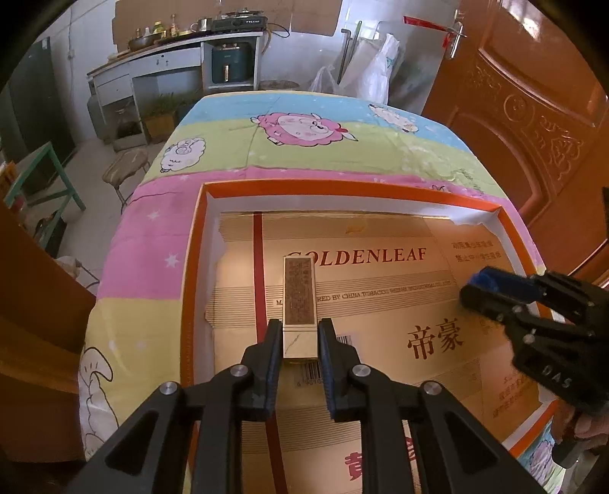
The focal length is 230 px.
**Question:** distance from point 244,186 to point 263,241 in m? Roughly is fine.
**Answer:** 0.04 meters.

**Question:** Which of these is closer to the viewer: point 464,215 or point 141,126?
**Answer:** Point 464,215.

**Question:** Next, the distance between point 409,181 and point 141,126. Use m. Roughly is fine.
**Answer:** 1.78 meters.

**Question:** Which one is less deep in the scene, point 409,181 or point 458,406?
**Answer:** Point 458,406.

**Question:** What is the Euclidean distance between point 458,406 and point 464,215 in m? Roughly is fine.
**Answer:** 0.21 meters.

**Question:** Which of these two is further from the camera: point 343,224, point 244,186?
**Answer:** Point 343,224.

